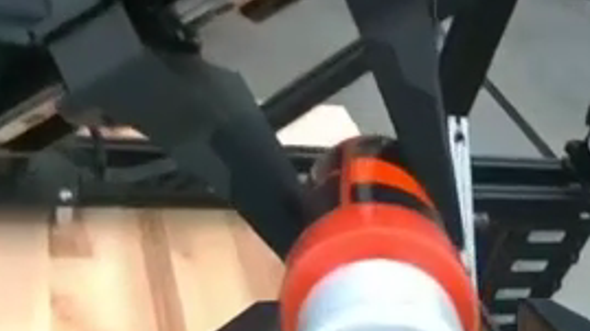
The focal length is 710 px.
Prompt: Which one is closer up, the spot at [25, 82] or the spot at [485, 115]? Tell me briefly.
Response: Looks like the spot at [25, 82].

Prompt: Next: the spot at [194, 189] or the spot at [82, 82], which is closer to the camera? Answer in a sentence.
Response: I'd say the spot at [82, 82].

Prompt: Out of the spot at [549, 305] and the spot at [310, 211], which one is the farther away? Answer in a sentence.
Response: The spot at [310, 211], it's more distant.

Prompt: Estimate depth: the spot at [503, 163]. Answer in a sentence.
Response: I'd say 28.7 in.

